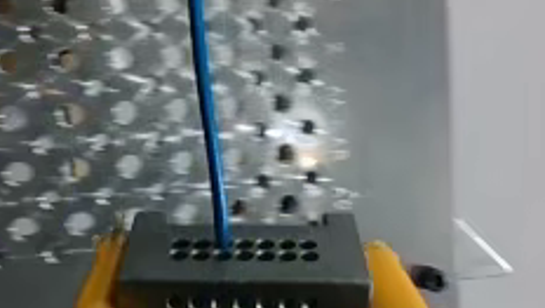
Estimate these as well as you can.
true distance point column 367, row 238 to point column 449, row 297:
4.4 centimeters
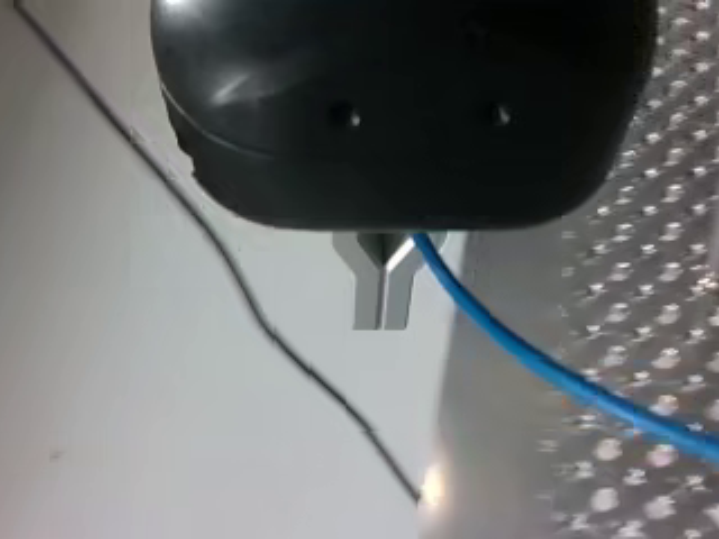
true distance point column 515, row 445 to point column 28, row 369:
126.7 centimeters
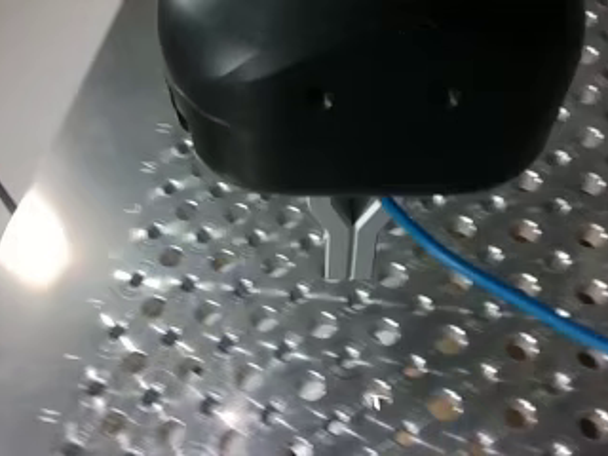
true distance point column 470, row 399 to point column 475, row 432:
0.9 centimeters
